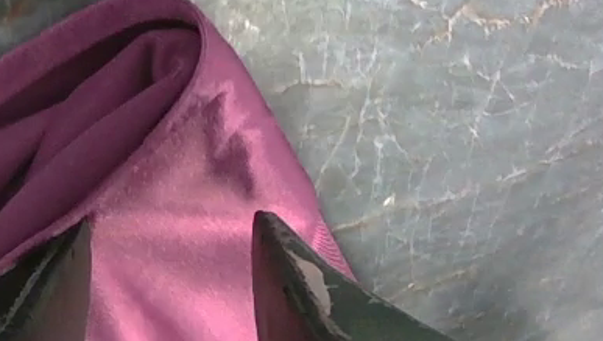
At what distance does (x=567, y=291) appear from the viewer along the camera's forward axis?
34.6cm

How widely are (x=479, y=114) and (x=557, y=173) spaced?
0.07m

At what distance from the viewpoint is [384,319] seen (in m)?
0.09

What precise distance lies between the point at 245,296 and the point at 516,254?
0.484 feet

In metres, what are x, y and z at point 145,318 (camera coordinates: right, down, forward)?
(-0.039, 0.037, 0.166)

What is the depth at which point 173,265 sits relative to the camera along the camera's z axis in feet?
0.53

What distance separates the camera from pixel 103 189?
0.412 feet

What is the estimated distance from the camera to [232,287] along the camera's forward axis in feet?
0.57

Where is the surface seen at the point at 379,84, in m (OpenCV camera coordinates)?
(0.019, -0.022, 0.176)

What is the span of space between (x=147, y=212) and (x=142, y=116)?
1.24 inches

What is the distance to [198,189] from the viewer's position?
152mm

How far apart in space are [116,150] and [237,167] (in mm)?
35

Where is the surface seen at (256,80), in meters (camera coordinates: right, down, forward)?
(-0.011, -0.020, 0.152)

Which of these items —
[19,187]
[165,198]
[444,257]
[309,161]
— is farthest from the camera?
[444,257]

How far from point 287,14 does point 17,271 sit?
0.08 metres

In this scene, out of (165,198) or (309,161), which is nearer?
(165,198)

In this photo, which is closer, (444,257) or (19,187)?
(19,187)

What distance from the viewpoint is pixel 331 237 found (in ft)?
0.67

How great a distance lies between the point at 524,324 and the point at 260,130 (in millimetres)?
241

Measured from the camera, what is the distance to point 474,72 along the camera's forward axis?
7.65 inches

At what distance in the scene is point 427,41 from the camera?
0.17m

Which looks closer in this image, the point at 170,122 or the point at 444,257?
the point at 170,122

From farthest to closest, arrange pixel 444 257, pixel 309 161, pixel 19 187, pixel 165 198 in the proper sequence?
pixel 444 257 > pixel 309 161 > pixel 165 198 > pixel 19 187
